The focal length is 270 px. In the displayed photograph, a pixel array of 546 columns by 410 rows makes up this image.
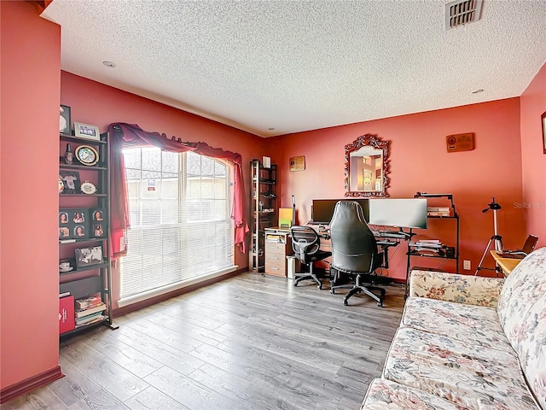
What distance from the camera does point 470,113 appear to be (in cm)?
351

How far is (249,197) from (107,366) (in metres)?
3.23

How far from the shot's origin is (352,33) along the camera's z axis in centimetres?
198

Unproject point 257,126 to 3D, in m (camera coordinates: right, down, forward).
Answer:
(-0.27, -1.32, 4.53)

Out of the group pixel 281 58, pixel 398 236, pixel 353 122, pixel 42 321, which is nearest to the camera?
pixel 42 321

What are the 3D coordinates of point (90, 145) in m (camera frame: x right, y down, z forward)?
(-1.77, -0.57, 2.58)

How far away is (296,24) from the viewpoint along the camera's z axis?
1.88 m

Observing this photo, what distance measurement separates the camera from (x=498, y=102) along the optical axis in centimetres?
334

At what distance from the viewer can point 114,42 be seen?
2.10 meters

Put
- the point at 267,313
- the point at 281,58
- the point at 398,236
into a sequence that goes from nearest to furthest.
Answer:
1. the point at 281,58
2. the point at 267,313
3. the point at 398,236

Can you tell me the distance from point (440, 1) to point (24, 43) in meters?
2.68

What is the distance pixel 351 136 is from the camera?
4332 mm

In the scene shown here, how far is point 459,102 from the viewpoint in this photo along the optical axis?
3.43 m

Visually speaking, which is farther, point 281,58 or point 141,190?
point 141,190

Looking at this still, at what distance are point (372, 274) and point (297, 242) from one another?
4.27 ft

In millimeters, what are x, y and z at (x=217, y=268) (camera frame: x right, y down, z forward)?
(-863, 996, 4184)

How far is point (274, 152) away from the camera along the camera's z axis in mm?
5227

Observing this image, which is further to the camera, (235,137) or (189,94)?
(235,137)

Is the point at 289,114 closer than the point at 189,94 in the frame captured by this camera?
No

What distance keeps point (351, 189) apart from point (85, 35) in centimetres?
370

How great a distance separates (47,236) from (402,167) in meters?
4.16

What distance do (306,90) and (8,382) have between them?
3.41 m

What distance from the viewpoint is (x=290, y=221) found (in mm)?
4758
